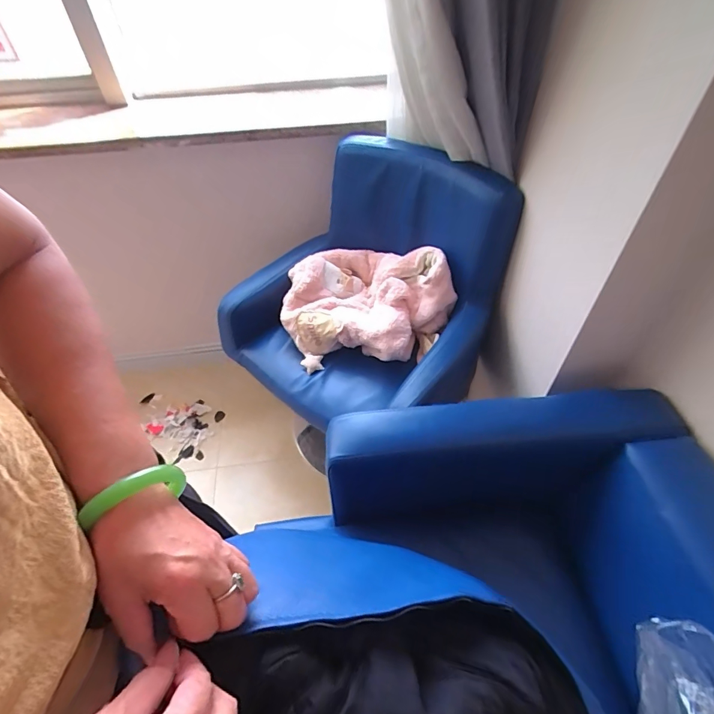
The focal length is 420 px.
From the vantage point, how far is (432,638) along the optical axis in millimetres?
346

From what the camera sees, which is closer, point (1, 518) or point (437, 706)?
point (1, 518)

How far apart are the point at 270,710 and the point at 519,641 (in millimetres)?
211

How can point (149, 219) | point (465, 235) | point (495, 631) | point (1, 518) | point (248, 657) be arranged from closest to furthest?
point (1, 518)
point (248, 657)
point (495, 631)
point (465, 235)
point (149, 219)

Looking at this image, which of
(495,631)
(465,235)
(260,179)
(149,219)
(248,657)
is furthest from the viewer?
(149,219)

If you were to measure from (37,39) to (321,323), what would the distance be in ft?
3.423

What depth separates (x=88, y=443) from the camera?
29.3cm

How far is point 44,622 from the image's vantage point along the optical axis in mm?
240

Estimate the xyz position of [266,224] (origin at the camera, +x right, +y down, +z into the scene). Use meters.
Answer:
(-0.284, -0.419, 1.312)

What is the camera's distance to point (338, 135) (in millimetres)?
1102

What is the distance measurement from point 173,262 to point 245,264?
11.17 inches

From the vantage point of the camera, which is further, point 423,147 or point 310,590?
point 423,147

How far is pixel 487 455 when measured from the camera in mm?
732

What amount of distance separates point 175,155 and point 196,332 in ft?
2.085

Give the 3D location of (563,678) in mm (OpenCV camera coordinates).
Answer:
(175, 273, 353)

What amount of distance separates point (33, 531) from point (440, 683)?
0.301m

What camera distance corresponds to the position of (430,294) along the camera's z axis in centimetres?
103.1

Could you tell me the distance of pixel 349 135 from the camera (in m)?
1.114

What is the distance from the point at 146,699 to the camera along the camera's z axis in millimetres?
241

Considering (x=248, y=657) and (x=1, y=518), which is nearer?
(x=1, y=518)

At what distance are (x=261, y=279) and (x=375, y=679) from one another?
1003 millimetres

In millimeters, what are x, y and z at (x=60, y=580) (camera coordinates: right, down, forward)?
(-177, 133, 248)

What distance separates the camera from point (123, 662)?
30.8 cm
